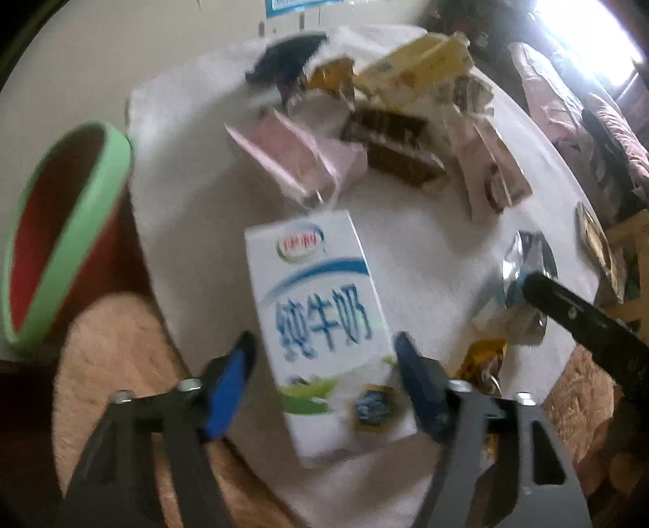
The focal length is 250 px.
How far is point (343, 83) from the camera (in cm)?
15.1
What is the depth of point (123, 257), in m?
0.13
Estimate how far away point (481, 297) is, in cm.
14.4
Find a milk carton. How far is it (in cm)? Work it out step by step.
Position in the image: (327, 343)
Edge pixels: (266, 351), (384, 317)
Span in pixels = √((384 - 266)² + (351 - 317)²) = 123 px
True span ≈ 4.6 cm
Depth = focal length × true span / span in pixels = 250 × 4.6 / 123 = 9.3 cm
